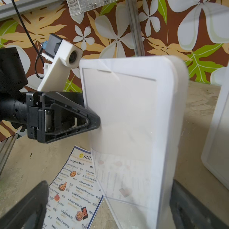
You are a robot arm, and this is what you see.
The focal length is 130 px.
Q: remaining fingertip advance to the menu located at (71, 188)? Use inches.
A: Roughly 4.7 in.
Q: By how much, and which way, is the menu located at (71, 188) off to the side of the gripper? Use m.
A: 0.079 m to the left, approximately.
